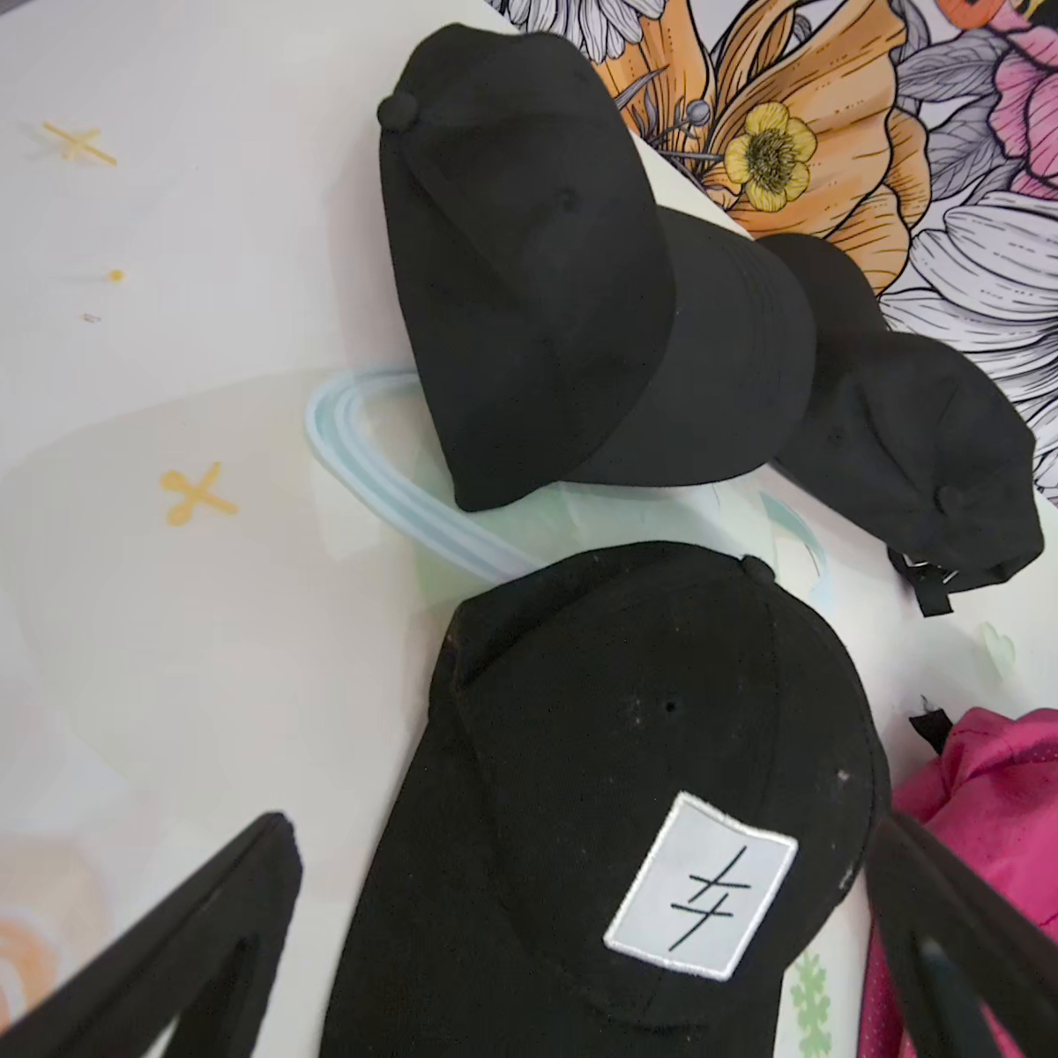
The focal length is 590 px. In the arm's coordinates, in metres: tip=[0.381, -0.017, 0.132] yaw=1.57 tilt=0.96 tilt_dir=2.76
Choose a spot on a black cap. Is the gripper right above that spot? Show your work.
Black cap: pixel (611, 332)
Spot straight below the gripper: (417, 809)
Gap right in the picture ≈ 0.046 m
Gap up in the picture ≈ 0.160 m
Picture right, in the arm's axes = (cos(yaw), sin(yaw)) = (cos(1.57), sin(1.57)) = (0.001, 1.000)
Picture up, in the arm's axes = (-sin(yaw), cos(yaw)) = (-1.000, 0.001)
Move = gap right × picture right + gap up × picture up = 0.046 × (0.001, 1.000) + 0.160 × (-1.000, 0.001) = (-0.160, 0.046) m
Target = tip + move = (0.381, -0.017) + (-0.160, 0.046) = (0.221, 0.029) m
Length of the move = √((-0.160)² + 0.046²) = 0.166 m
Lined up (within 0.02 m)? 0.166 ≥ 0.02, so no
